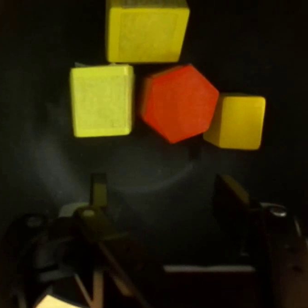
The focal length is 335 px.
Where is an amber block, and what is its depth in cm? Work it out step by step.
Location: (241, 122)
Endpoints: (231, 149), (237, 95)
Size in pixels = sqrt((237 - 231)^2 + (149 - 95)^2) = 54 px
Real size: about 2.8 cm
Distance = focal length * real size / size in pixels = 335 * 2.8 / 54 = 17.4 cm
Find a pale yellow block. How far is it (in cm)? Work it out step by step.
Location: (102, 102)
Endpoints: (101, 65), (105, 136)
Size in pixels = sqrt((105 - 101)^2 + (136 - 65)^2) = 71 px
Real size: about 3.5 cm
Distance = focal length * real size / size in pixels = 335 * 3.5 / 71 = 16.5 cm
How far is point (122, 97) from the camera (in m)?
0.167
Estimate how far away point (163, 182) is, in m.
0.209
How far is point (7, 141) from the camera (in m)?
0.177
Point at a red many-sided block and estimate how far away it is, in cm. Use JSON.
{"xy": [179, 105], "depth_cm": 16.9}
